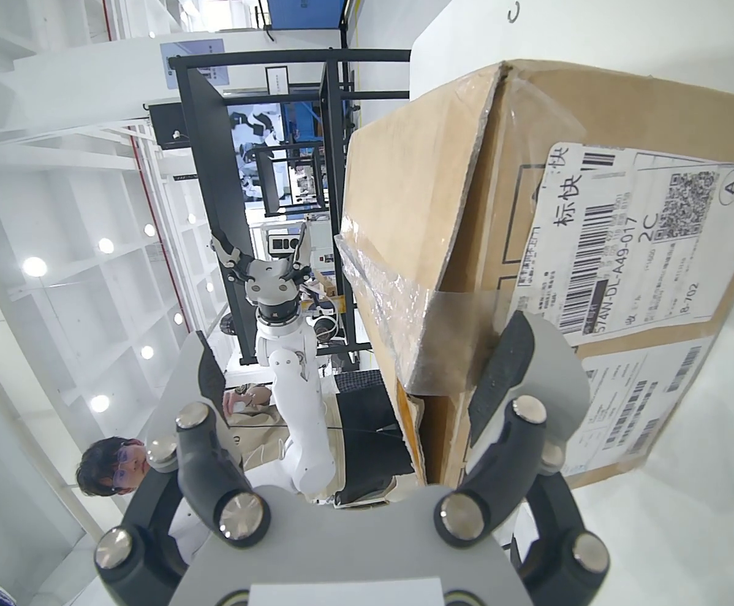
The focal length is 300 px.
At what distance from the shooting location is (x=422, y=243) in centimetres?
12.2

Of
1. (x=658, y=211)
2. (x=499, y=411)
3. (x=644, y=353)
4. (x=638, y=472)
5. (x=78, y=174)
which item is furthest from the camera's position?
(x=78, y=174)

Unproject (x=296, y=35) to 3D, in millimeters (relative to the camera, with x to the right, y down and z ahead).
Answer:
(-760, -2878, 2974)

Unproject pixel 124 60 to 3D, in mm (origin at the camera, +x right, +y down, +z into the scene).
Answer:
(-2528, -2506, 2773)

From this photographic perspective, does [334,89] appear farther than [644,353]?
Yes

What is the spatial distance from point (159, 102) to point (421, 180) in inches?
166.47

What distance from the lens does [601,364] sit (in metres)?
0.14

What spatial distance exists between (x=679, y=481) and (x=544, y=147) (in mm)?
242

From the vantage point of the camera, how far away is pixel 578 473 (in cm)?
18.6

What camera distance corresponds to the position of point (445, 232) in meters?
0.11

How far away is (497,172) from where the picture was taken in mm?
88

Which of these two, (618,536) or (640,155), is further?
(618,536)

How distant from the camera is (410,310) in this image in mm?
129

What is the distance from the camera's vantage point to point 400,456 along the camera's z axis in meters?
0.94

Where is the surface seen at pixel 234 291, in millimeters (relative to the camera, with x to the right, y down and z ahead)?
(-356, -29, 801)

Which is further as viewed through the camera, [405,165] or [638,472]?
[638,472]

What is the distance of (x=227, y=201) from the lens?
814 mm

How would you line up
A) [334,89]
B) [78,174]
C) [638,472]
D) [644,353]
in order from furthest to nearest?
[78,174]
[334,89]
[638,472]
[644,353]

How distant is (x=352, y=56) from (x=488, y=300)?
2.571 ft

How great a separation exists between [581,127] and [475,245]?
48mm

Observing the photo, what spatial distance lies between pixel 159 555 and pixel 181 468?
0.053 ft

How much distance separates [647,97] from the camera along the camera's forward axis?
0.08m

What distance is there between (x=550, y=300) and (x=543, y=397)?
0.178 ft
